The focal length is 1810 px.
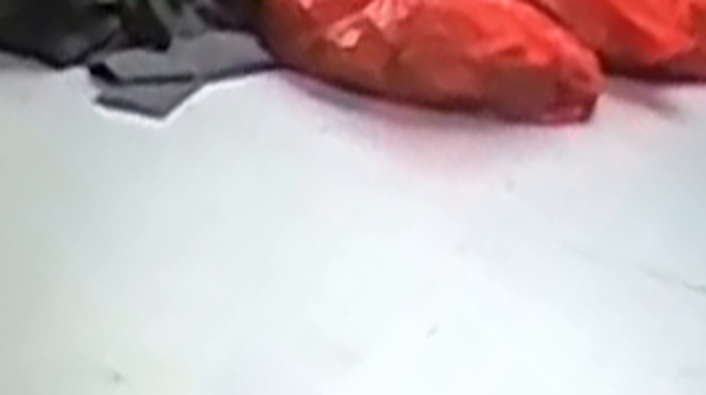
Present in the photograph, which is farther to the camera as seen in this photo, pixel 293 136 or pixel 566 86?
pixel 566 86

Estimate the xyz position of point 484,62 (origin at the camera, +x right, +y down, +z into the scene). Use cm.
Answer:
(8.5, -8.7, 117.5)

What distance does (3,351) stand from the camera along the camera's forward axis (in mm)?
850

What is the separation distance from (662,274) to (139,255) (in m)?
0.289

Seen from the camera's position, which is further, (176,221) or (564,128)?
(564,128)

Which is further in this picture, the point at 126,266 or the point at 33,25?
the point at 33,25

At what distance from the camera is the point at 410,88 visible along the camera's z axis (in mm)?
1183

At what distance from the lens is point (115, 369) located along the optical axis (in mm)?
848

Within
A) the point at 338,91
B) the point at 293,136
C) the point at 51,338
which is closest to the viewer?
the point at 51,338

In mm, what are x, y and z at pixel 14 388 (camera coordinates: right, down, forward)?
(-155, 87, 823)

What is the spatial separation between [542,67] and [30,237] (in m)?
0.410

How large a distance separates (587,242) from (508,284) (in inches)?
6.09

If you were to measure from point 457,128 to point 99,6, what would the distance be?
0.835 feet

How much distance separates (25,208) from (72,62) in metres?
0.272

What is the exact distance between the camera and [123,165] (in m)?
1.018

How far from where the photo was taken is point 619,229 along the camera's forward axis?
1.116 metres

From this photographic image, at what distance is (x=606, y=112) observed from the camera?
124.9 centimetres

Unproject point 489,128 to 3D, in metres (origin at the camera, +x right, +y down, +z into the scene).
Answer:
(0.090, -0.045, 1.192)

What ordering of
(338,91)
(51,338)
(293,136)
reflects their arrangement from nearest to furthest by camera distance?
(51,338) → (293,136) → (338,91)

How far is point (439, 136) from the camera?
114.9 centimetres

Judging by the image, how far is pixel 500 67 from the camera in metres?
1.180

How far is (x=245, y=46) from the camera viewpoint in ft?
4.100

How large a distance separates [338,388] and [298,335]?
0.041 m
